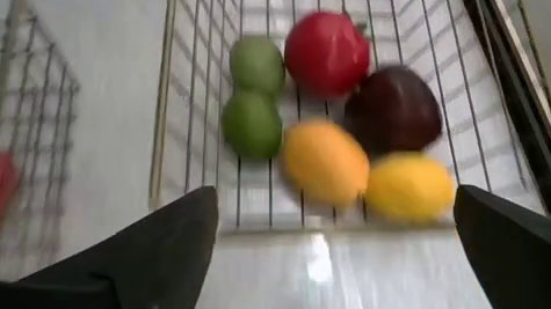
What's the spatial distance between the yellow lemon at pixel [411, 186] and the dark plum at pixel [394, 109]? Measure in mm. 57 millimeters
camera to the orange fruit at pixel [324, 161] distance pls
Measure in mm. 264 millimeters
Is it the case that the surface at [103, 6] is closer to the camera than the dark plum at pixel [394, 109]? no
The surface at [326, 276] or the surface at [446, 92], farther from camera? the surface at [446, 92]
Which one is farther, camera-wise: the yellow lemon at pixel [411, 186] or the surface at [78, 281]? the yellow lemon at pixel [411, 186]
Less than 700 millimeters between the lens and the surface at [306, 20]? yes
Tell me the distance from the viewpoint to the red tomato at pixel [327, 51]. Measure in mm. 277 millimeters
